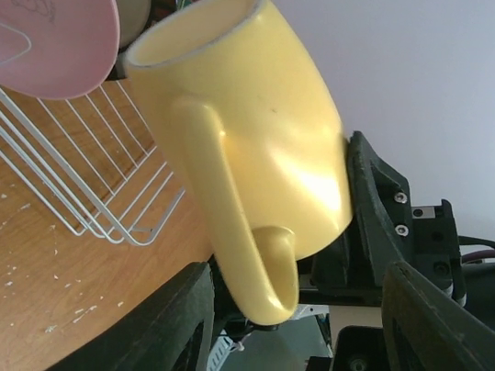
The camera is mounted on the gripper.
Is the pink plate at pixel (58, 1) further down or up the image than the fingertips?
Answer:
up
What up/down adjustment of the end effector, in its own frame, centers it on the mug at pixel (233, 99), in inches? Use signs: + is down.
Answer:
-1.5
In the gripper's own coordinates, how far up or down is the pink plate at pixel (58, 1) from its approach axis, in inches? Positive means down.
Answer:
-2.4
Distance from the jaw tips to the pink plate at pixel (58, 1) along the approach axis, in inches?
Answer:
11.5
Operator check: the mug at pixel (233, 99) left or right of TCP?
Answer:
left
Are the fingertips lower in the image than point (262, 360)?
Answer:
no
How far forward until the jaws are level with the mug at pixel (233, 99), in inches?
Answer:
1.7
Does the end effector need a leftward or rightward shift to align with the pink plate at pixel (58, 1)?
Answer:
left
